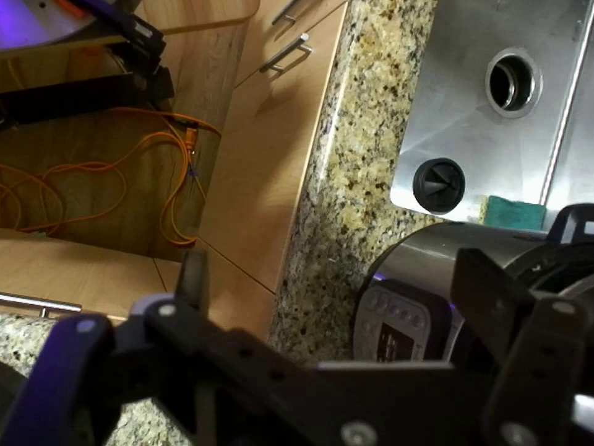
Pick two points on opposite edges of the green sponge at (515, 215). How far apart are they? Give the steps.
True size ~ 9.9 cm
Edges: (483, 209), (543, 221)
Size in the image = sqrt((543 - 483)**2 + (221 - 209)**2) = 61 px
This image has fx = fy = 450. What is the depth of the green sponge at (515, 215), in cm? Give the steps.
Distance = focal length * true size / size in the image = 450 * 9.9 / 61 = 73.0 cm
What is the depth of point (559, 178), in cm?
77.4
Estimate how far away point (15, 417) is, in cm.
8.1
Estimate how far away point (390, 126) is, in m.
0.51
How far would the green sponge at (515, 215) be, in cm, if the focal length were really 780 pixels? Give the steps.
Distance = focal length * true size / size in the image = 780 * 9.9 / 61 = 126.6 cm
